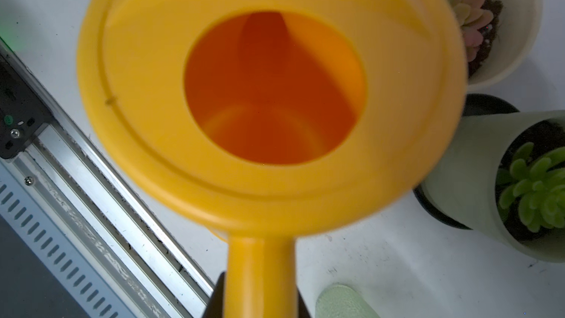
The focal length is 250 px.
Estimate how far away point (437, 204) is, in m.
0.250
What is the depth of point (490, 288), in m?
0.279
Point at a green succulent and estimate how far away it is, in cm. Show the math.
Location: (546, 190)
Edge pixels: (541, 226), (548, 151)
Span in pixels = √((548 − 541)² + (226 − 151)²) = 75 px
True span ≈ 5.5 cm
Depth = focal length × true span ÷ span in pixels = 250 × 5.5 ÷ 75 = 18.3 cm
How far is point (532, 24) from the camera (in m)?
0.171
